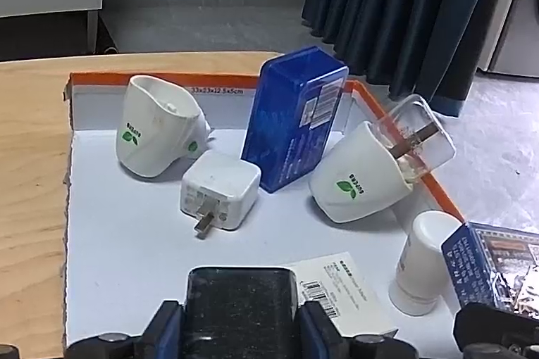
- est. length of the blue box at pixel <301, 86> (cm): 10.3
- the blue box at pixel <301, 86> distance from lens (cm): 31.1
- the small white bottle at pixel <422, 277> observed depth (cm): 27.4
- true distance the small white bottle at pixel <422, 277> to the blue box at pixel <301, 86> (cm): 13.2
